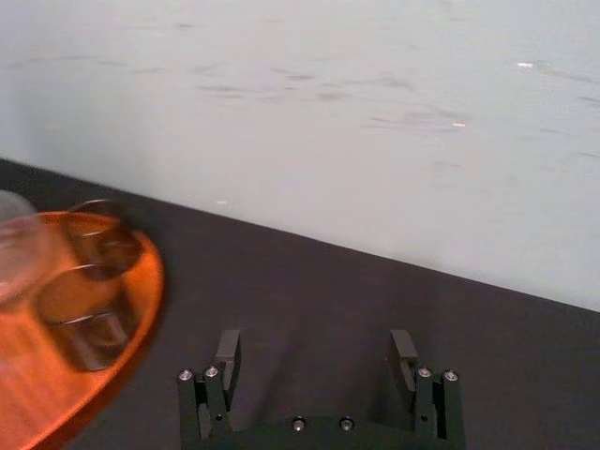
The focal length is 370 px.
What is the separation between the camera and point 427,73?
310mm

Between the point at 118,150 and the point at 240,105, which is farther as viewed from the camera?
the point at 118,150

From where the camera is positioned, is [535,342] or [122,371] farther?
[535,342]

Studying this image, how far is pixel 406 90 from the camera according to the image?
1.062 ft

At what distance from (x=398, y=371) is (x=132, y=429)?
0.677 ft

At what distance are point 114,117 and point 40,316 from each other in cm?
27.5

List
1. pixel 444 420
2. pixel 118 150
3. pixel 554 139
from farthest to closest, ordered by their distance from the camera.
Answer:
pixel 118 150
pixel 554 139
pixel 444 420

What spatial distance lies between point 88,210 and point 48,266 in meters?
0.08

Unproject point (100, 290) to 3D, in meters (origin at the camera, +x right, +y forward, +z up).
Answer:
(-0.204, 0.371, -0.060)

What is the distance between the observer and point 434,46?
0.974 feet

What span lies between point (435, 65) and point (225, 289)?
11.09 inches

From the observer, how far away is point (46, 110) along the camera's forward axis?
1.786 feet

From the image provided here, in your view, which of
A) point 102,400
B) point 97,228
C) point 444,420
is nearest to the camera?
point 444,420

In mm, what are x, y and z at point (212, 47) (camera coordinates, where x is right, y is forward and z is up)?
(-92, 377, 189)

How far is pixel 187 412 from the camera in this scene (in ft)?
0.46

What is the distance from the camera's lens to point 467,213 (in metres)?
0.36

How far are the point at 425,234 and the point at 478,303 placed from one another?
85 mm

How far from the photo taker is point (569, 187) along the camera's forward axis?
0.31 metres

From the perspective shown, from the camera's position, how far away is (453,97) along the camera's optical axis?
31.1cm

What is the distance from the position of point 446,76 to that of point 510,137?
0.07m

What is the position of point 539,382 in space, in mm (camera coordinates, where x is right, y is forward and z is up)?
(186, 286, -119)

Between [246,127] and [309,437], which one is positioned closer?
[309,437]

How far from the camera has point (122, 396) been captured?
281 millimetres
